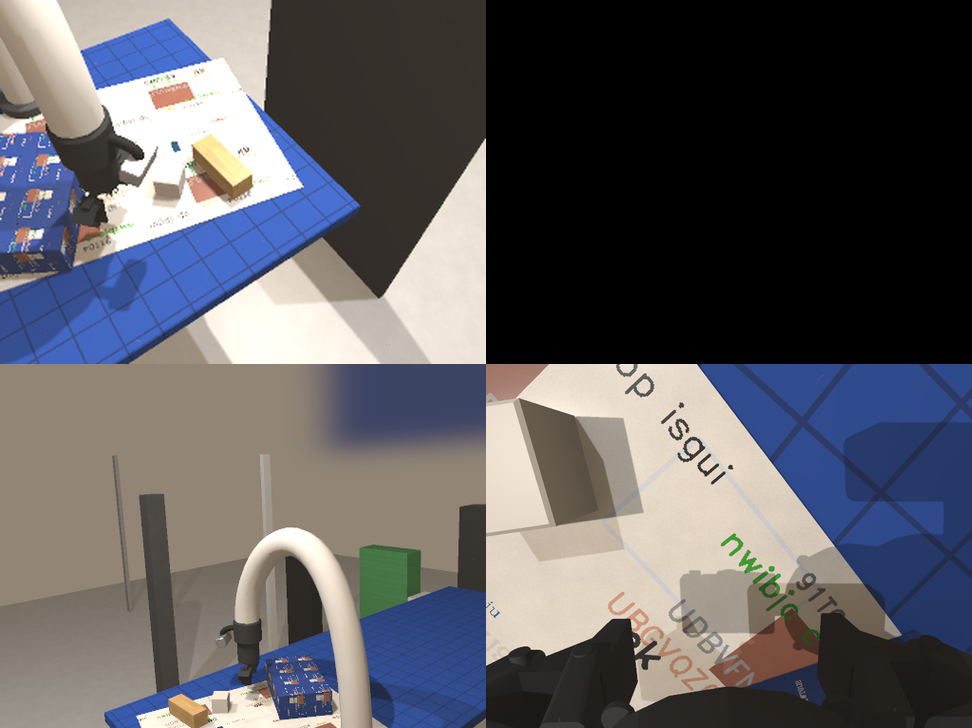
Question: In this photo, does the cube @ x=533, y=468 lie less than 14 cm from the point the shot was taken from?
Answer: yep

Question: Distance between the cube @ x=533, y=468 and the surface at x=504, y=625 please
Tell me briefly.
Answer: Estimated: 9.4 cm.

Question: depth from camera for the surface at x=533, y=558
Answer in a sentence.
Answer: That's 14.0 cm.

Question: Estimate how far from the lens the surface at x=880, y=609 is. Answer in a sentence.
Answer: The camera is 15.0 cm from the surface at x=880, y=609.

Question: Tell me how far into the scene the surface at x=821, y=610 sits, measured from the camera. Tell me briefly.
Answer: Roughly 15.0 cm.

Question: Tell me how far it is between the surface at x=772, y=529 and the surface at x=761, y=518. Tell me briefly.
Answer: Estimated: 0.7 cm.

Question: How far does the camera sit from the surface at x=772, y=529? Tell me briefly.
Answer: 13.9 cm from the camera.

